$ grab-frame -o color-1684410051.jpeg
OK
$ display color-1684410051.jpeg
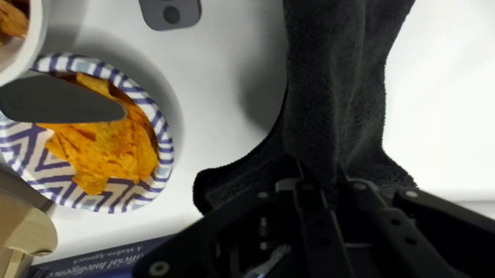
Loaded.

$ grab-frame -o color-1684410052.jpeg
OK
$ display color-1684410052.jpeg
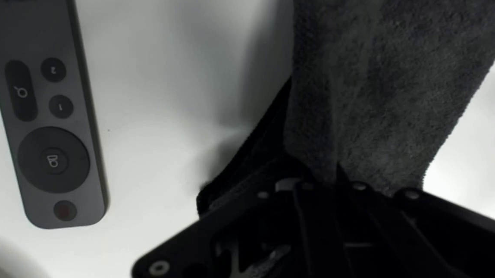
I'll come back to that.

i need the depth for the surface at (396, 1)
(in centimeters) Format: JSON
{"estimate_cm": 15.2}

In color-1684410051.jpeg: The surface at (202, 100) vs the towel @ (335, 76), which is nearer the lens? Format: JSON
{"estimate": "towel @ (335, 76)"}

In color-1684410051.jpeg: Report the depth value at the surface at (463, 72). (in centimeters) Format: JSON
{"estimate_cm": 26.7}

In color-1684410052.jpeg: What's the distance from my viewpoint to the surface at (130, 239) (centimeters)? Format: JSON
{"estimate_cm": 20.0}

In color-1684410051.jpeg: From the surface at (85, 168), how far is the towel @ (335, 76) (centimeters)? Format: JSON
{"estimate_cm": 26.5}

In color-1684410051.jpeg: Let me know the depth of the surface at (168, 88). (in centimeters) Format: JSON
{"estimate_cm": 28.4}

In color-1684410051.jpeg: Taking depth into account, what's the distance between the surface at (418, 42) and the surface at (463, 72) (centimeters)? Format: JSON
{"estimate_cm": 5.0}

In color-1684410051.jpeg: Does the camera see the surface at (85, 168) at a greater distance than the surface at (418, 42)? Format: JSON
{"estimate": true}

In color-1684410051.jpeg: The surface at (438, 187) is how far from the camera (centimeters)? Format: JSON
{"estimate_cm": 32.1}

